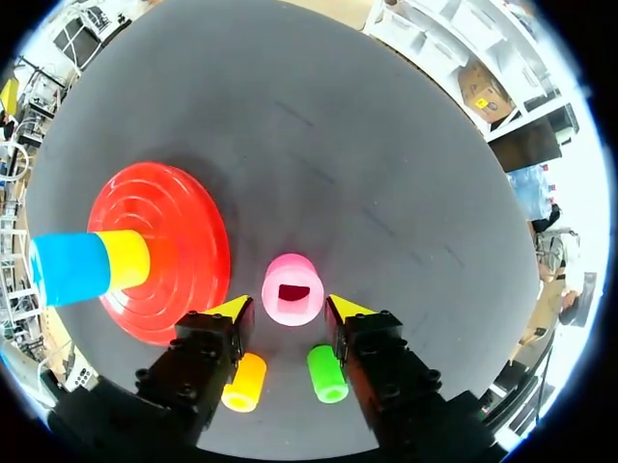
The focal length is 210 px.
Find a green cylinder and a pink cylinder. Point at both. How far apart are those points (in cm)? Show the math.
Green cylinder: at (331, 390), depth ≈ 10.7 cm
Pink cylinder: at (293, 289), depth ≈ 11.0 cm
Difference across the image ≈ 8.3 cm
Depth difference = 11.0 - 10.7 = 0.3 cm
Distance = √(difference across the image² + depth difference²) = √(8.3² + 0.3²) = 8.3 cm
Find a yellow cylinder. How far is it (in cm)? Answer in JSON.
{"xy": [126, 245], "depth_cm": 11.5}
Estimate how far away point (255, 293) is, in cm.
16.1
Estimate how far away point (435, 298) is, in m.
0.167
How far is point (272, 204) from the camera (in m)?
0.164
